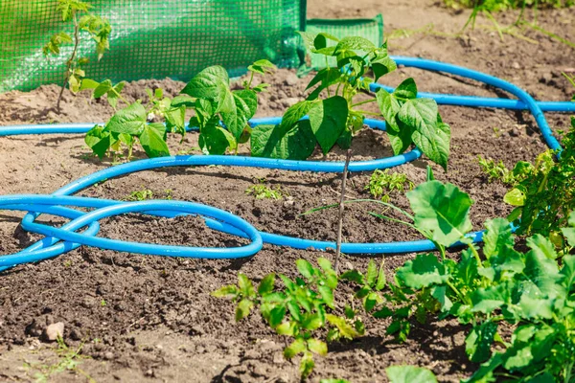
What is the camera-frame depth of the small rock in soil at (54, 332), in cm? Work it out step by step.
Edge pixels: (45, 331), (64, 331)
Physical size across the view ~ 6.7 cm
Size in the image = 64 - 45 = 19 px
Focal length ~ 1460 px
Depth = focal length * physical size / size in the image = 1460 * 6.7 / 19 = 514.8 cm
